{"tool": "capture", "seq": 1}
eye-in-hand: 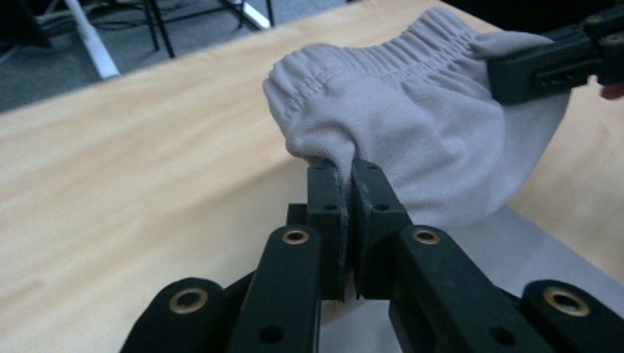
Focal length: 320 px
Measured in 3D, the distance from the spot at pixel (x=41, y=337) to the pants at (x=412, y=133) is 23.3 centimeters.
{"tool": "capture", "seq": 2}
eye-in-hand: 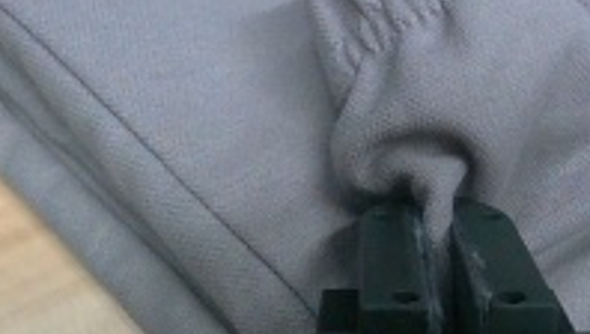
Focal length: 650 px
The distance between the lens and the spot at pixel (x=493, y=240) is 8.6 centimeters.
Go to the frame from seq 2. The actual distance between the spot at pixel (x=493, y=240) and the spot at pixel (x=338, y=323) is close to 2.5 centimeters.
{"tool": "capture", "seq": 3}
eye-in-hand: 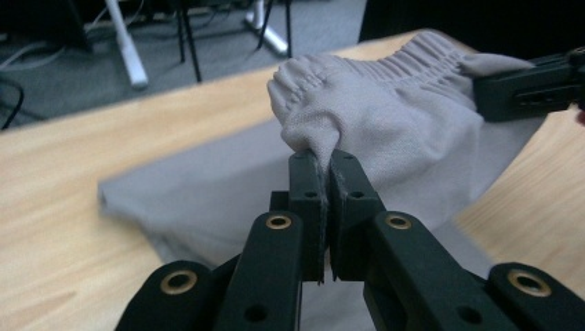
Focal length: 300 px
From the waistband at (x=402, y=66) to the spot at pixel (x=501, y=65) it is 4.9 centimeters.
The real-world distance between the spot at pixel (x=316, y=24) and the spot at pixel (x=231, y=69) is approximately 75.4 centimeters.
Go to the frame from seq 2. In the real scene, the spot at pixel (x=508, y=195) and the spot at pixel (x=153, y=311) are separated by 5.9 centimeters, point to point.
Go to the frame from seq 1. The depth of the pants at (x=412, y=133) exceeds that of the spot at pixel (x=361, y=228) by 3.8 centimeters.
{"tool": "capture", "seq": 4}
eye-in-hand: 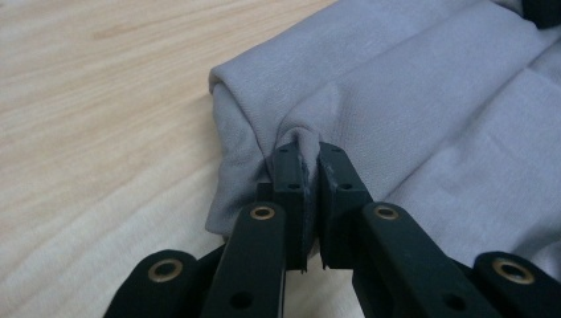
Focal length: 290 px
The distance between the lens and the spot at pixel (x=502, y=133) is 12.5 centimeters.
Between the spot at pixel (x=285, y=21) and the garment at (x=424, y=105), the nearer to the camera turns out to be the garment at (x=424, y=105).
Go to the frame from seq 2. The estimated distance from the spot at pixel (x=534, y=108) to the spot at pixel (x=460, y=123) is 1.2 centimeters.
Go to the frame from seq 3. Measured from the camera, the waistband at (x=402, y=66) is 16.5 centimeters away.
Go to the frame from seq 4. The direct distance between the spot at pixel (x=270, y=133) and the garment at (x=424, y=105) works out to 7.0 centimeters.
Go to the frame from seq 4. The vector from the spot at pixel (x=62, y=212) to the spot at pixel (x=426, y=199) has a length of 13.7 centimeters.
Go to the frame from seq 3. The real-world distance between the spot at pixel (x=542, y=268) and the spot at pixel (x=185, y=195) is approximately 29.3 centimeters.
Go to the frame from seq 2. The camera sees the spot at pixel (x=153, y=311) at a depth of 10.5 centimeters.
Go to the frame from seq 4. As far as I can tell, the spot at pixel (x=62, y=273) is 10.0 centimeters from the camera.
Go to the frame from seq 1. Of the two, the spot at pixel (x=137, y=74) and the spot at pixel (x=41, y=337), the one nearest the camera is the spot at pixel (x=41, y=337).
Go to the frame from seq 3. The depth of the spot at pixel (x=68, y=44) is 133.5 centimeters.
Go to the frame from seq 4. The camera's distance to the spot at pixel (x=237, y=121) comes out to 10.6 centimeters.
